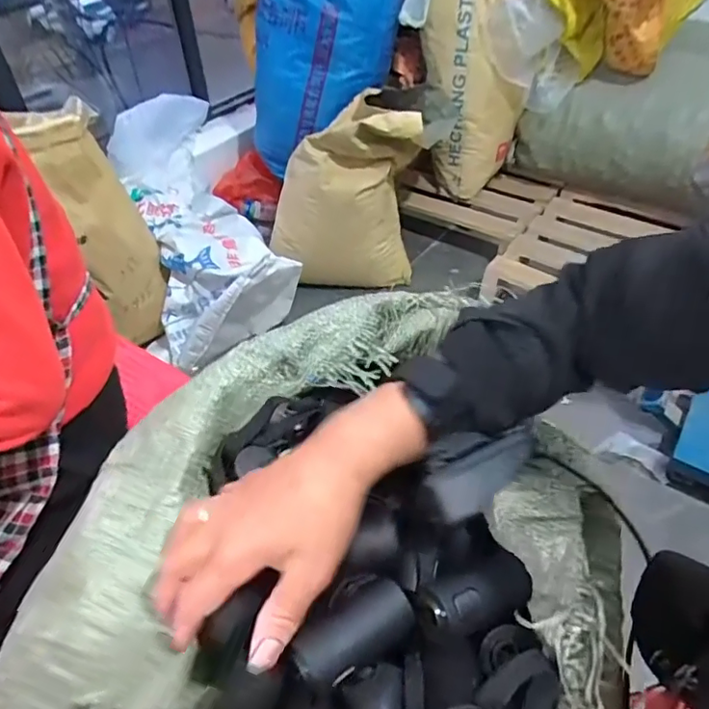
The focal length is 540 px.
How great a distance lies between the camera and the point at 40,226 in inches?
17.87

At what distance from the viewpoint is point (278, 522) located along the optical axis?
27.1cm

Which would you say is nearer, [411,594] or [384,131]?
[411,594]

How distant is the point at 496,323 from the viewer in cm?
30.7

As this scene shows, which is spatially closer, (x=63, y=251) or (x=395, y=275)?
(x=63, y=251)

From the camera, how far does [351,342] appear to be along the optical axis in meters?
0.407

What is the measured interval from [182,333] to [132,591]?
1159mm

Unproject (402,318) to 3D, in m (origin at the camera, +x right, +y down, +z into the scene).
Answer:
(0.037, -0.028, 0.421)

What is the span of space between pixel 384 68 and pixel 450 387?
1.542m

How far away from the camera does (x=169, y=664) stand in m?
0.291

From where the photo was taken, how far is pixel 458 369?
11.40 inches

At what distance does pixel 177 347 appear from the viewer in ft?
4.648

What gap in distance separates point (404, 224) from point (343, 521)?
5.491 ft

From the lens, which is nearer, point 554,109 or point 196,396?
point 196,396

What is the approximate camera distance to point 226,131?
1999 millimetres

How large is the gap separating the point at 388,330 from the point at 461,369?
13.7 cm

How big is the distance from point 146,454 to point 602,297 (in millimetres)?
302

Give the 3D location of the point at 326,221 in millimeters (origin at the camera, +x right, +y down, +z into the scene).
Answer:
(-76, -358, 1459)

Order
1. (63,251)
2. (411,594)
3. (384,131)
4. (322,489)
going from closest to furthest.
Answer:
(322,489) < (411,594) < (63,251) < (384,131)

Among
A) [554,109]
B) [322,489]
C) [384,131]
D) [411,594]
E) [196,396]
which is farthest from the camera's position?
[554,109]

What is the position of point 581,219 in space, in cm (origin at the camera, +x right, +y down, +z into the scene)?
(68.4, -40.8, 164.2)

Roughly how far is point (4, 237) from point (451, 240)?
1.563m

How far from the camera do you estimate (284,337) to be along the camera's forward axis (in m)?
0.397
